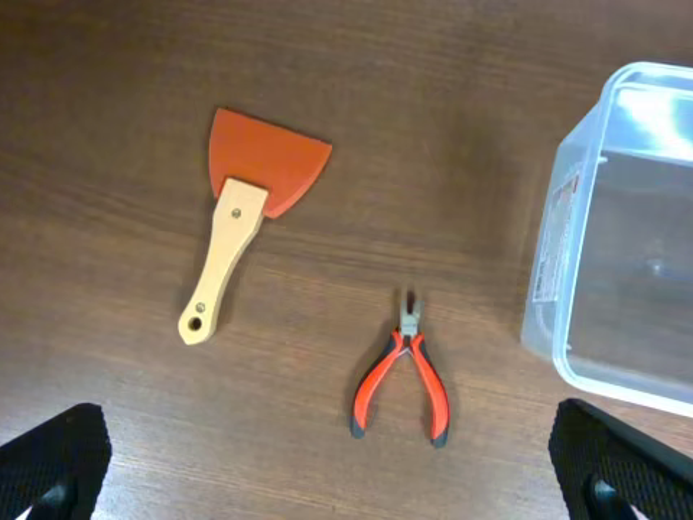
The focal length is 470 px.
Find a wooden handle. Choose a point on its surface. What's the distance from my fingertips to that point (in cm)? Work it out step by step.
Where the fingertips would meet: pixel (328, 426), depth: about 9.5 cm
Wooden handle: pixel (240, 204), depth: about 35.7 cm
Forward = object depth - fingertip depth = 35.7 - 9.5 = 26.2 cm
Right of the fingertips: about -7.0 cm
Down from the fingertips: about -7.7 cm
Straight-line distance = sqrt(forward^2 + right^2 + down^2) = sqrt(26.2^2 + (-7.0)^2 + (-7.7)^2) = 28.2 cm
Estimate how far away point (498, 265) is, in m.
0.353
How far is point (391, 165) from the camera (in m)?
0.367
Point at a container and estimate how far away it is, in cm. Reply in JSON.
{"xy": [660, 305], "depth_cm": 34.1}
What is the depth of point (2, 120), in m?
0.398
